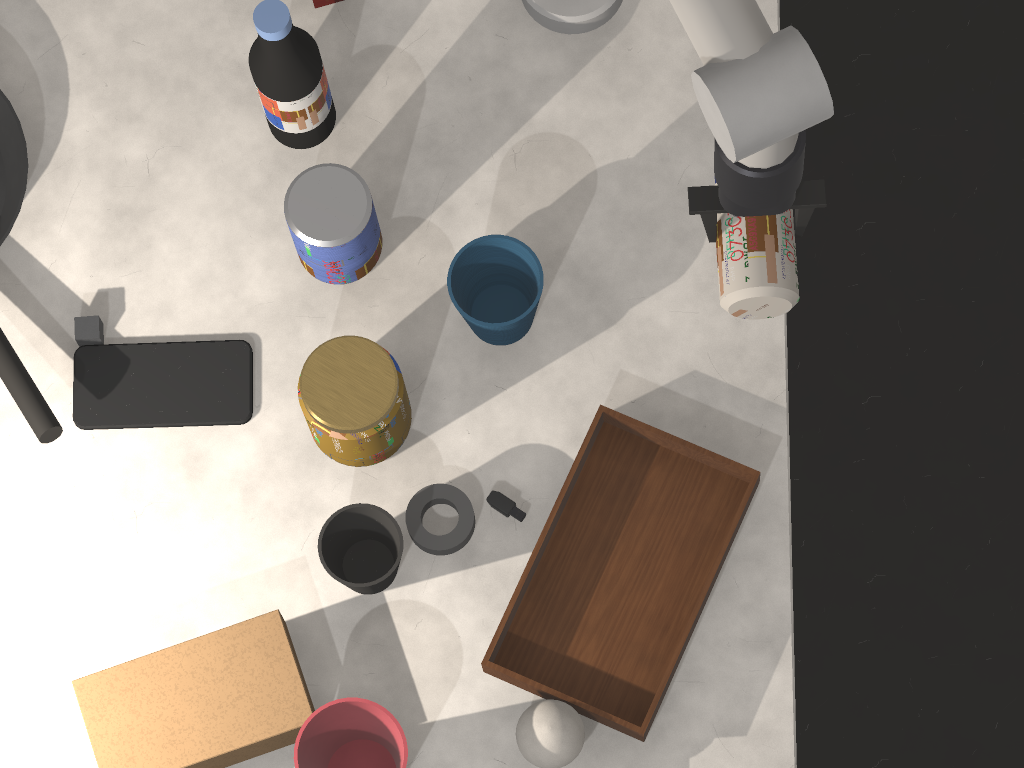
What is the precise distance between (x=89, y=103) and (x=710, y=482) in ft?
2.108

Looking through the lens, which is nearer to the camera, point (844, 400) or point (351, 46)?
point (351, 46)

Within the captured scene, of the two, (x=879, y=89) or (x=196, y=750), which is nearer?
(x=196, y=750)

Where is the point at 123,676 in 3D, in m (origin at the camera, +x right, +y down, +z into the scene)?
(-0.318, 0.239, 2.736)

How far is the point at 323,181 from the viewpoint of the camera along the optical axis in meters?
2.791

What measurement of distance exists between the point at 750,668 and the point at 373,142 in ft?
1.858

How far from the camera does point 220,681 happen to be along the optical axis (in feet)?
8.961

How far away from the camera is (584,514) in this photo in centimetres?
281.1

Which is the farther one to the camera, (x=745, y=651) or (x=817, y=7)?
(x=817, y=7)

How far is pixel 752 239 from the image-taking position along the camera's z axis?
2.597 metres

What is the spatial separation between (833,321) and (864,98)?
0.256 metres

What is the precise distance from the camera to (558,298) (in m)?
2.868

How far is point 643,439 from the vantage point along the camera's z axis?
282.7 cm

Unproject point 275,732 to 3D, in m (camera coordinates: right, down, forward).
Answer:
(-0.192, 0.283, 2.718)

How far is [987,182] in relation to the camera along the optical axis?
11.838 feet

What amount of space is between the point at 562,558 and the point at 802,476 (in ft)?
2.540

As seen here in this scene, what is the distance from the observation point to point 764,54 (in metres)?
2.354
